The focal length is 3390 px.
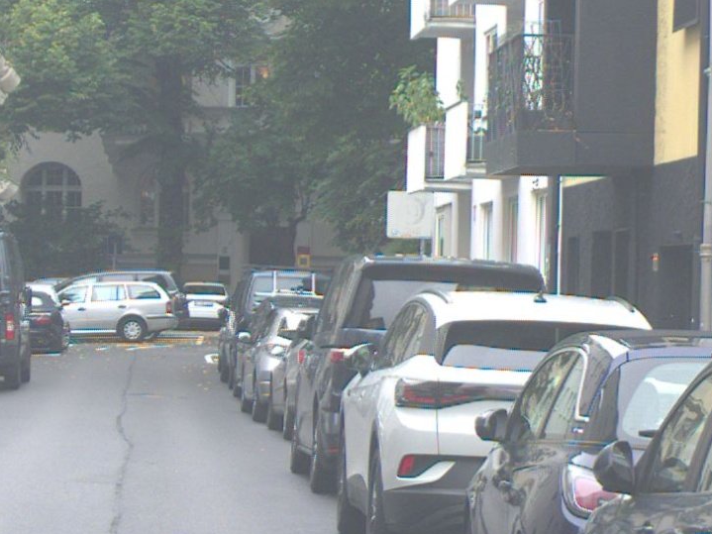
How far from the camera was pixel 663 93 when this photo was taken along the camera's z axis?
3675cm

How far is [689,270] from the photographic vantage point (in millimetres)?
36226

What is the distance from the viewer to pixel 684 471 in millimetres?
10953

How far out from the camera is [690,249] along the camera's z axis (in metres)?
36.2

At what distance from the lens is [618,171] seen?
38.4 m

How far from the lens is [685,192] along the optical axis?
120 feet

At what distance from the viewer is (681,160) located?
36.7 m

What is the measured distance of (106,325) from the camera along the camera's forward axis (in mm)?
79549

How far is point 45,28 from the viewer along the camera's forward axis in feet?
258

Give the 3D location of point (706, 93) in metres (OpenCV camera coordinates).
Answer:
(3.63, -1.79, 35.45)
